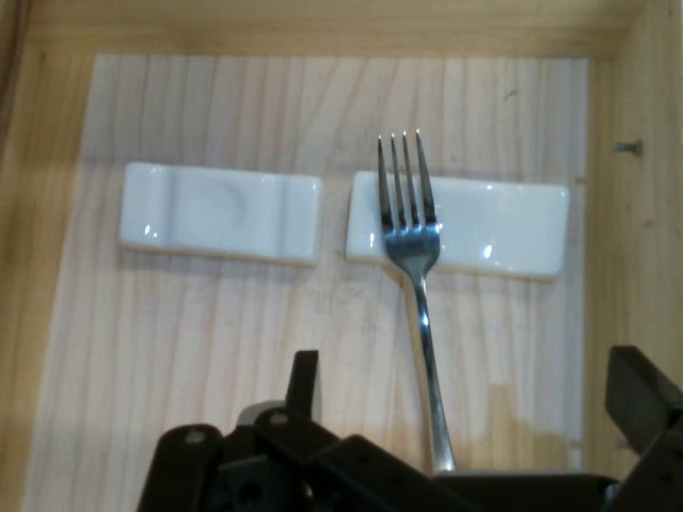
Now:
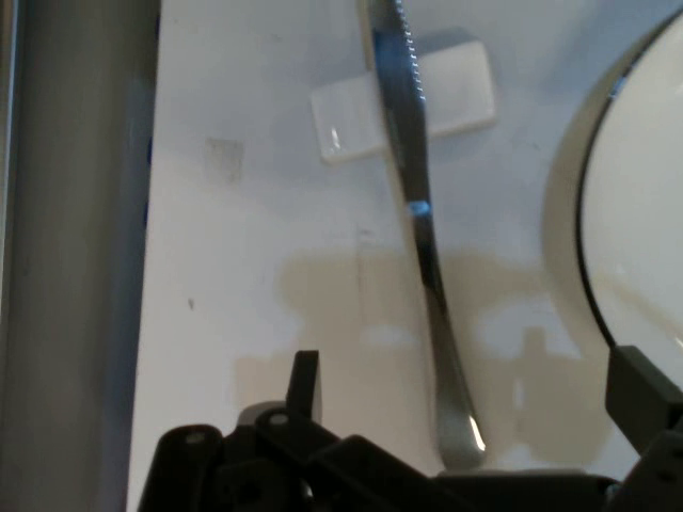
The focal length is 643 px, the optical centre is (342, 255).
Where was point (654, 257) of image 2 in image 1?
out of view
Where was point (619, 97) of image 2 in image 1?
out of view
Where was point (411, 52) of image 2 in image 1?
out of view
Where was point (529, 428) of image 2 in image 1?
out of view
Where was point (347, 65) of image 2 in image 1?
out of view
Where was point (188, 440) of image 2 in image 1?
on the gripper
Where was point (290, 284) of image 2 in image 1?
out of view
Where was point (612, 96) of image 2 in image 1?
out of view
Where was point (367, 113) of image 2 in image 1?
out of view
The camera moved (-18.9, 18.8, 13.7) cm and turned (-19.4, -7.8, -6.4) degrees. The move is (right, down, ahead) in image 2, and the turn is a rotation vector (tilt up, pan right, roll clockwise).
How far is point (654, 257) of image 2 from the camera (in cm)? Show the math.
Same point in image 1: out of view, so can't triangulate
Depth ≈ 25.0 cm
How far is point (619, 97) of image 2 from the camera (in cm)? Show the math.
Same point in image 1: out of view, so can't triangulate
Depth ≈ 22.8 cm
